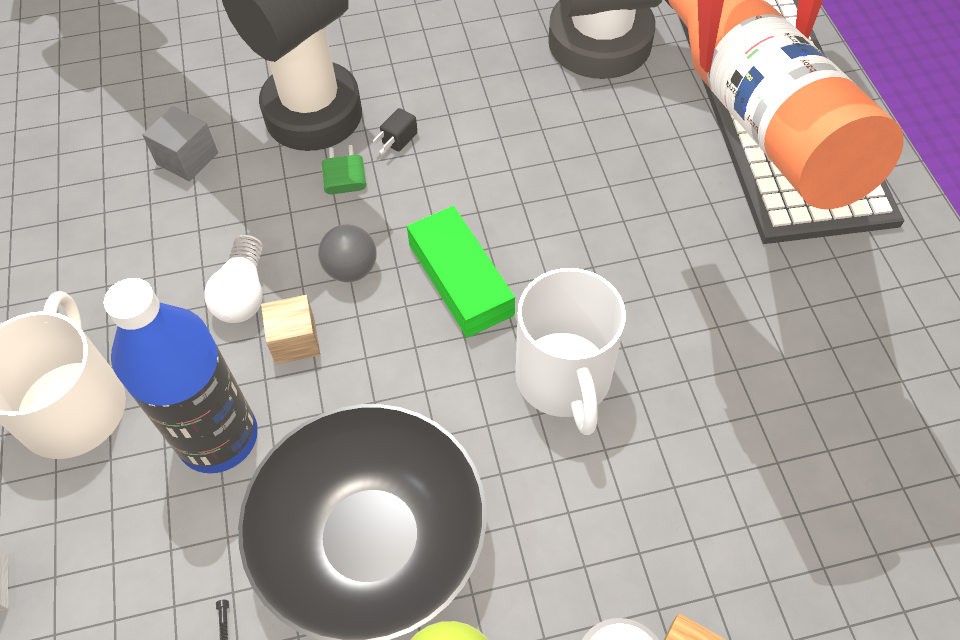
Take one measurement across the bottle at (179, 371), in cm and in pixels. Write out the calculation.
True size ≈ 6.4 cm
Opposite edges: (138, 403), (215, 344)
Size in pixels = sqrt((215 - 138)^2 + (403 - 344)^2) = 97 px
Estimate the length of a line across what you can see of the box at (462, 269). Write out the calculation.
True size ≈ 5.2 cm
Opposite edges: (435, 286), (486, 254)
Size in pixels = sqrt((486 - 435)^2 + (286 - 254)^2) = 60 px
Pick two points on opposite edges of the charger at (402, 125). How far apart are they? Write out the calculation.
True size ≈ 4.0 cm
Opposite edges: (384, 144), (413, 115)
Size in pixels = sqrt((413 - 384)^2 + (144 - 115)^2) = 41 px
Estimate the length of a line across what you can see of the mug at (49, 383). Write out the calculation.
True size ≈ 11.9 cm
Opposite edges: (12, 318), (88, 450)
Size in pixels = sqrt((88 - 12)^2 + (450 - 318)^2) = 152 px
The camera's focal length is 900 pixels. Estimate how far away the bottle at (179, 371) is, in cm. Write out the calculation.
Distance from the camera = focal length * true size / size in pixels = 900 * 6.4 / 97 = 59.4 cm
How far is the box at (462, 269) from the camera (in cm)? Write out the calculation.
Distance from the camera = focal length * true size / size in pixels = 900 * 5.2 / 60 = 78.0 cm
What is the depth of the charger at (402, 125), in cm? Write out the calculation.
Distance from the camera = focal length * true size / size in pixels = 900 * 4.0 / 41 = 87.8 cm
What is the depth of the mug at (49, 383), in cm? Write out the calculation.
Distance from the camera = focal length * true size / size in pixels = 900 * 11.9 / 152 = 70.5 cm
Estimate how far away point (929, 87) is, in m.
1.909
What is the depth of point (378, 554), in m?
0.677
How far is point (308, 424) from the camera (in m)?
0.686
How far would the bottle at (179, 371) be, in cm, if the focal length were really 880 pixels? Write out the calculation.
Distance from the camera = focal length * true size / size in pixels = 880 * 6.4 / 97 = 58.1 cm
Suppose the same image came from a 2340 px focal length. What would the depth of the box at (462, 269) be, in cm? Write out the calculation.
Distance from the camera = focal length * true size / size in pixels = 2340 * 5.2 / 60 = 202.8 cm
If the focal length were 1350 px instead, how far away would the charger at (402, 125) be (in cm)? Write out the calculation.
Distance from the camera = focal length * true size / size in pixels = 1350 * 4.0 / 41 = 131.7 cm
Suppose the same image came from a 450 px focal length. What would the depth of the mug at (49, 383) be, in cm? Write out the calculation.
Distance from the camera = focal length * true size / size in pixels = 450 * 11.9 / 152 = 35.2 cm
